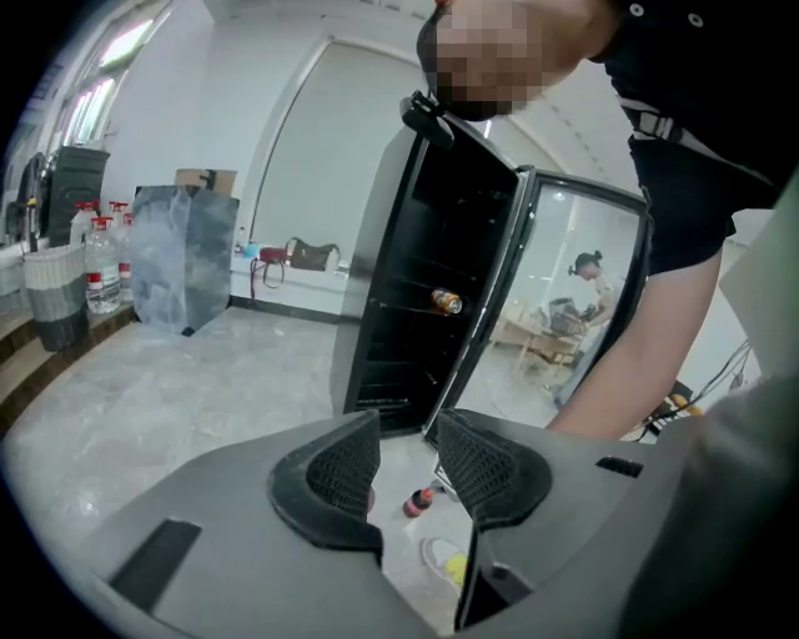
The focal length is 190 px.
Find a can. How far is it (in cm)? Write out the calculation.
Pixel: (446, 301)
Opposite edges: (431, 296), (461, 308)
Span in pixels = sqrt((461 - 431)**2 + (308 - 296)**2) = 32 px
Actual span ~ 11.2 cm
Depth = focal length * actual span / span in pixels = 190 * 11.2 / 32 = 66.5 cm
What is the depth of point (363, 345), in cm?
48.5
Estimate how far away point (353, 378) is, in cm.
51.2
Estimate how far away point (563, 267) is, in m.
0.45
